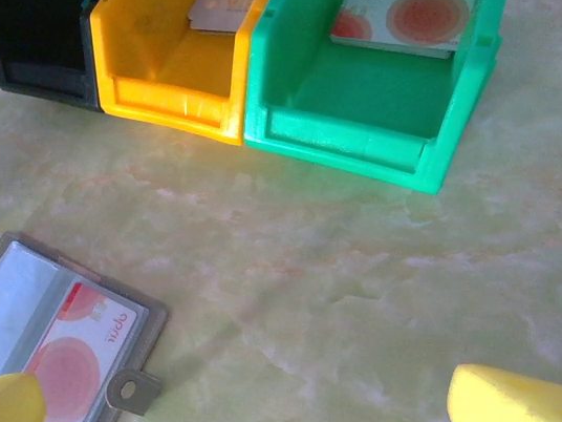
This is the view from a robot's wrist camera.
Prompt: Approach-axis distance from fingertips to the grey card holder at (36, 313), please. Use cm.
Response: The axial distance from the jaws to the grey card holder at (36, 313) is 16.1 cm.

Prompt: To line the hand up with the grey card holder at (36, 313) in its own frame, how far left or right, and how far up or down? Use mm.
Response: The sideways and vertical offset from the gripper's axis to the grey card holder at (36, 313) is 141 mm left and 98 mm down.

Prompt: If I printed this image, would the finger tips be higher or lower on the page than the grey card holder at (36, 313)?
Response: In the image, the finger tips appear lower than the grey card holder at (36, 313).

